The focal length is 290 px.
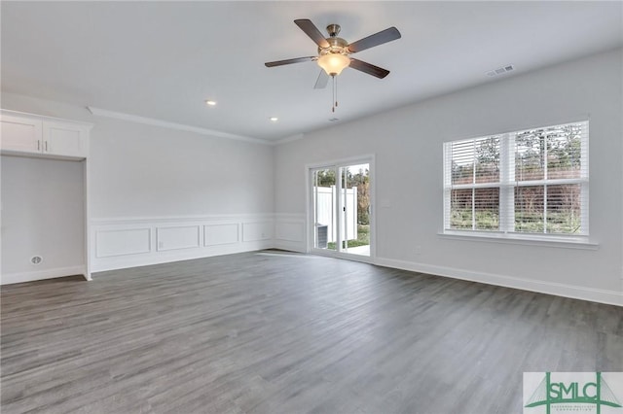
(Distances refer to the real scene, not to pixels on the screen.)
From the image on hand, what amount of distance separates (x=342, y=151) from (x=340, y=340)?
4288mm

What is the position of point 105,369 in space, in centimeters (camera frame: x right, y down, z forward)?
(-146, 115, 206)

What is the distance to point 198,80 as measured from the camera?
3848mm

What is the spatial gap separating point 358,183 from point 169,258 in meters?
4.09

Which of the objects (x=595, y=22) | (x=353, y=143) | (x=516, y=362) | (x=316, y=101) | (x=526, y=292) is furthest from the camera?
(x=353, y=143)

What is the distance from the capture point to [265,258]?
20.0 ft

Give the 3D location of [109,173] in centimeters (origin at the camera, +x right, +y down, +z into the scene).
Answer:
(-357, -59, 516)

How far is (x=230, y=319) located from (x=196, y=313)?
1.44ft

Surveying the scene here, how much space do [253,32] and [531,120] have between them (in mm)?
3572

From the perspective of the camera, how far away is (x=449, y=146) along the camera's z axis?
460 cm

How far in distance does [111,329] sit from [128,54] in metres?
2.86

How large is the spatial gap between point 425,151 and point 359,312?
9.80 ft

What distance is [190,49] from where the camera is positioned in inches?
122

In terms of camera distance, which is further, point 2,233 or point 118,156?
point 118,156

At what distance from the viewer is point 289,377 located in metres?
1.96

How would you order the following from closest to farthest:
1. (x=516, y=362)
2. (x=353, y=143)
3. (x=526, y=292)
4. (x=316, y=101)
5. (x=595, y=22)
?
1. (x=516, y=362)
2. (x=595, y=22)
3. (x=526, y=292)
4. (x=316, y=101)
5. (x=353, y=143)

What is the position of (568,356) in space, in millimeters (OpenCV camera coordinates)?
(1935, 1123, 2193)

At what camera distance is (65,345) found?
7.95ft

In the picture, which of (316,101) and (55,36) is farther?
(316,101)

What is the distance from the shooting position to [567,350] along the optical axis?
89.6 inches

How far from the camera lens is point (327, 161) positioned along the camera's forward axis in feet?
20.7

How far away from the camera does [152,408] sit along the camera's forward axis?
5.46ft

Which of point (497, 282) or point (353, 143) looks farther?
point (353, 143)
